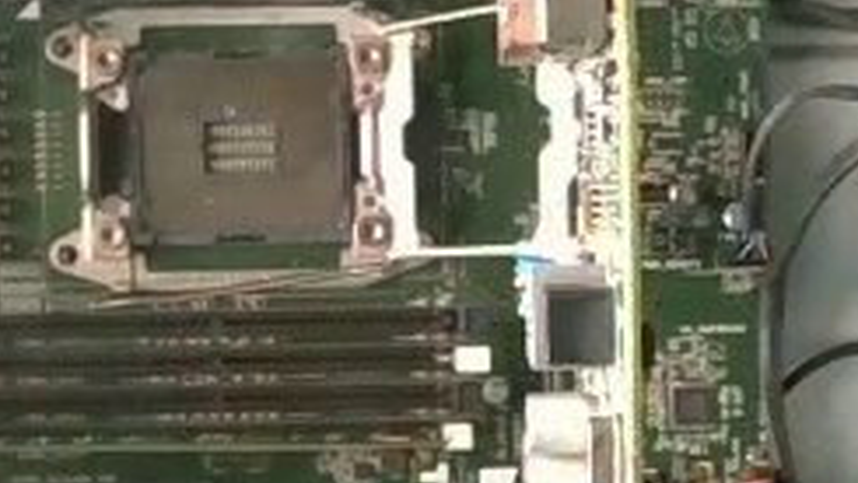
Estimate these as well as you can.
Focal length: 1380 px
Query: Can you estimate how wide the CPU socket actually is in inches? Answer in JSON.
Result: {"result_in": 3.4}
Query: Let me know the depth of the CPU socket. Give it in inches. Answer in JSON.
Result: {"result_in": 14.6}
